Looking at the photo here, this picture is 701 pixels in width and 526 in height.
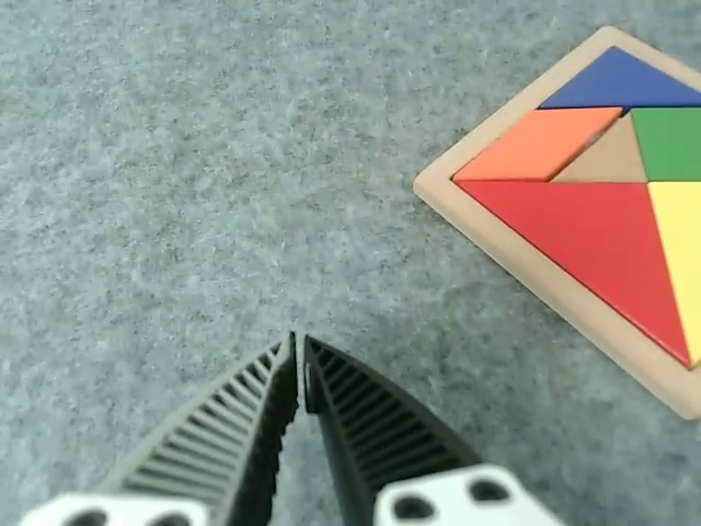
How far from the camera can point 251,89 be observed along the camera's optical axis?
8.58 inches

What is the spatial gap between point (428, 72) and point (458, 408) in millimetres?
136

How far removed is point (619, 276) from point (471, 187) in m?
0.055

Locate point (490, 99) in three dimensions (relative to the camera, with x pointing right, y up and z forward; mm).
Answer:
(56, 65, 196)

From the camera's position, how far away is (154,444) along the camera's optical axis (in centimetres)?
8.5

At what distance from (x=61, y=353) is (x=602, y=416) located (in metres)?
0.178

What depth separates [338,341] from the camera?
0.162m

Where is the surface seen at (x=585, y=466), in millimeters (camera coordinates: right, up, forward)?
(66, -55, 137)

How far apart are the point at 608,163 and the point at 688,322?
60 mm

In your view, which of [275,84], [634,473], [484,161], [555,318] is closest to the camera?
[634,473]

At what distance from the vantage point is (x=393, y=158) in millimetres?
190

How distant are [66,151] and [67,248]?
0.165 feet

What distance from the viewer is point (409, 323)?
0.161m

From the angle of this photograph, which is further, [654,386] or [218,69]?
[218,69]

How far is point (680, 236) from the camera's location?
15.8 centimetres

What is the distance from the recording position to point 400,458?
0.085 metres

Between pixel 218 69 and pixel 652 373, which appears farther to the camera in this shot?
pixel 218 69

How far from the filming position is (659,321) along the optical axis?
0.144 meters

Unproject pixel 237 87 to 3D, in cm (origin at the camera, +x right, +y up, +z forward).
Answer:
(-4.9, 7.9, 22.0)

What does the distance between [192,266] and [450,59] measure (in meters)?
0.135

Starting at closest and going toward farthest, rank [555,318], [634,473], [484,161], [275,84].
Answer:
1. [634,473]
2. [555,318]
3. [484,161]
4. [275,84]

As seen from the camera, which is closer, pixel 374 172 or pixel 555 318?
pixel 555 318

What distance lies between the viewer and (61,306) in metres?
0.184
